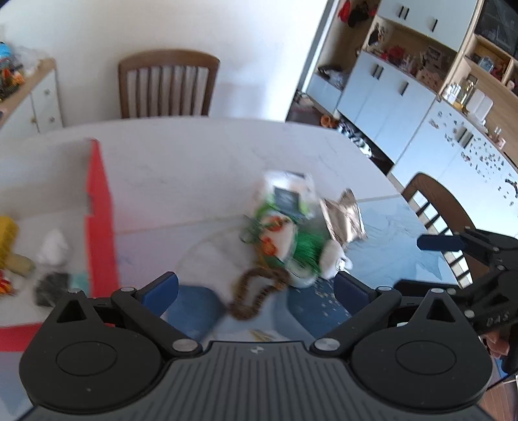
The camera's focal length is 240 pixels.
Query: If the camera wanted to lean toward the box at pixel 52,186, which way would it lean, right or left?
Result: left
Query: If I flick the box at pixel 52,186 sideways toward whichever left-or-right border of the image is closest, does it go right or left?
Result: left
